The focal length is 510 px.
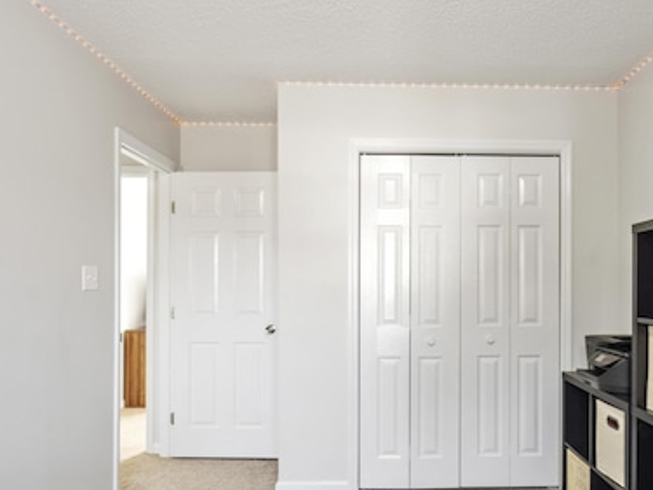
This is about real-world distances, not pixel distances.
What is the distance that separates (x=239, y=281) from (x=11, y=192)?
1691 millimetres

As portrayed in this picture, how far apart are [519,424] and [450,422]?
429 mm

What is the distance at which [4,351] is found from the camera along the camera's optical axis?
2.22 meters

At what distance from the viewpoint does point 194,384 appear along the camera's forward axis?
3.79 m

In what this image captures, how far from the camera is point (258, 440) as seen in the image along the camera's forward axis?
3.67 m

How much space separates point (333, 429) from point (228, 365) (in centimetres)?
109

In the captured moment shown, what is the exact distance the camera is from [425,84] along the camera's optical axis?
3067mm

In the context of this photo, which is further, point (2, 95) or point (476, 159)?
point (476, 159)

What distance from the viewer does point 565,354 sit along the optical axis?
288 centimetres

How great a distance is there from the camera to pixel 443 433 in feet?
9.64

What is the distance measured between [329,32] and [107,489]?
2669 millimetres

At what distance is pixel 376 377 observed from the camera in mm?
3024

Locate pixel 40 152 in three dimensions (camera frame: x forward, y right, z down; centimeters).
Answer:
(251, -124, -39)

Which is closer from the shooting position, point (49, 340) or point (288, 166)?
point (49, 340)

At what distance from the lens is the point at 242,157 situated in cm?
403

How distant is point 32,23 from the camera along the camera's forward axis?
2.49 metres

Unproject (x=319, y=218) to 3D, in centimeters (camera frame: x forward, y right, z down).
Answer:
(309, -2, -15)

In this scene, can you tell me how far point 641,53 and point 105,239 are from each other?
3.03 m

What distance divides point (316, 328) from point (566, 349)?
152cm

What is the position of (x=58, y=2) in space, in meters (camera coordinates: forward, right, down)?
(2.49, -1.12, -1.03)
